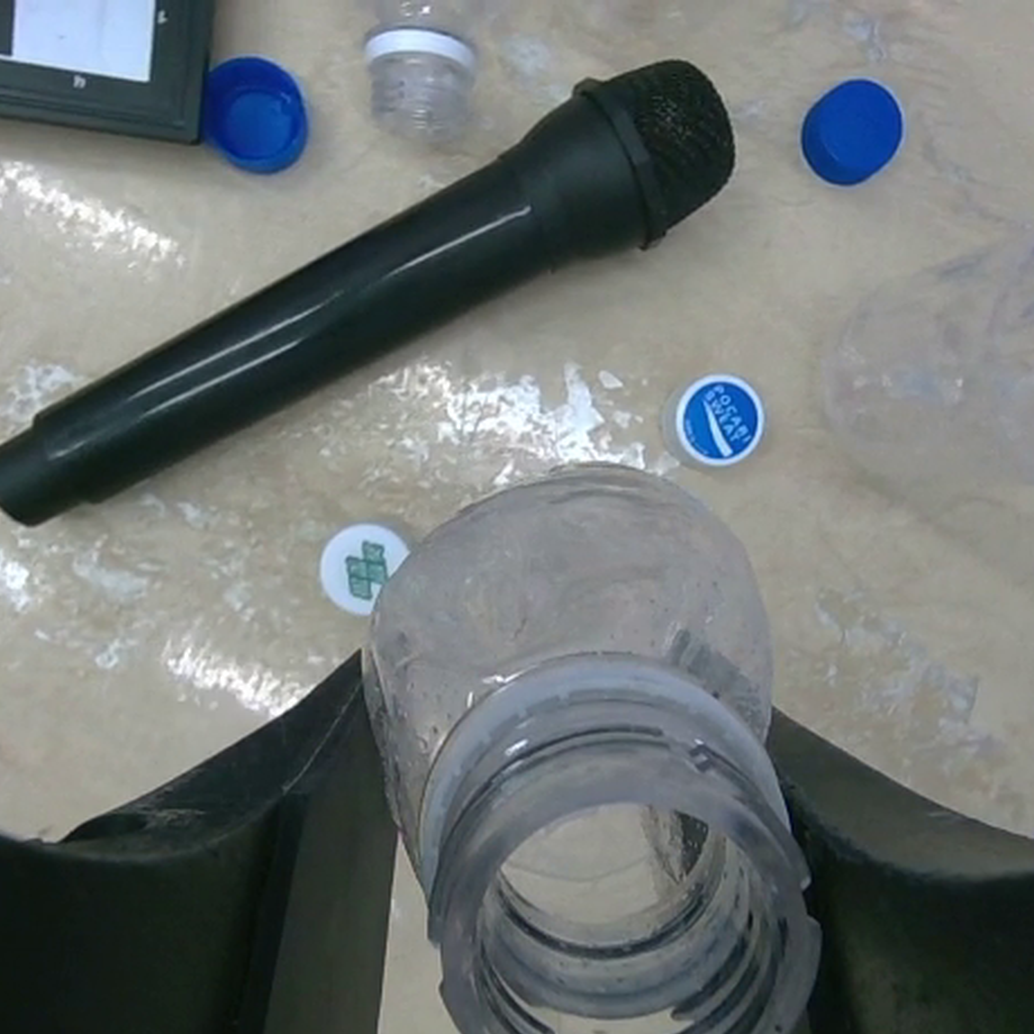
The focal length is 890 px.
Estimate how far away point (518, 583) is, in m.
0.11
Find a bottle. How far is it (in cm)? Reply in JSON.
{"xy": [675, 904], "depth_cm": 8.7}
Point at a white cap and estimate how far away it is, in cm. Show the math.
Position in the image: (365, 551)
Edge pixels: (334, 601), (381, 527)
Size in the image = √((381 - 334)² + (601 - 527)²) = 88 px
Real size ≈ 2.7 cm
Distance = focal length × real size / size in the image = 890 × 2.7 / 88 = 27.3 cm
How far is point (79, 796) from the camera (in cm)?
28.0
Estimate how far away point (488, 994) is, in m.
0.08
